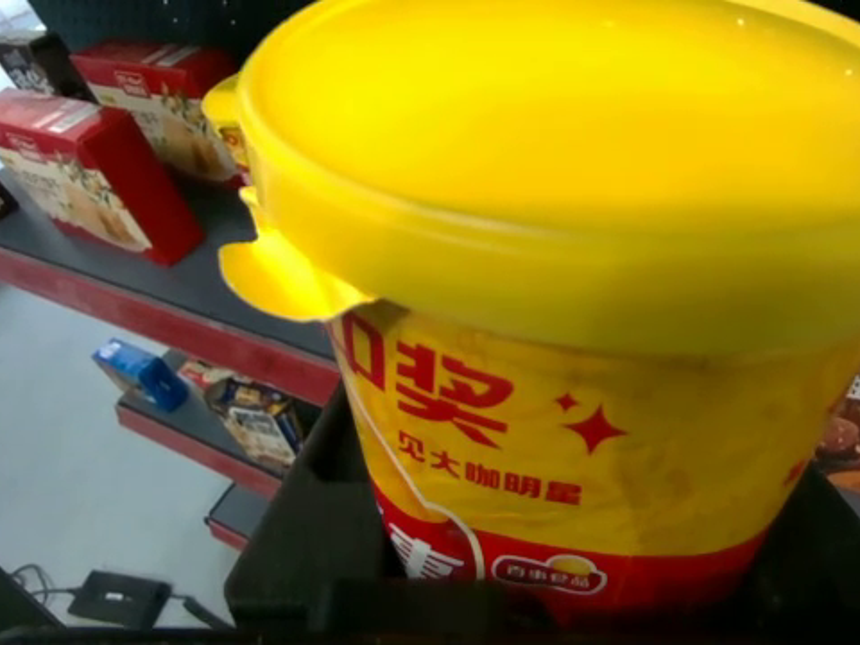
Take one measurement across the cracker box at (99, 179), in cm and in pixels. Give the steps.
True size: about 21.5 cm
Endpoints: (25, 91), (170, 262)
Apparent size = sqrt((170 - 25)^2 + (262 - 91)^2) = 224 px
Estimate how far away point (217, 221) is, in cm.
64.4
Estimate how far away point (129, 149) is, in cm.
53.2
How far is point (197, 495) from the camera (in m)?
1.582
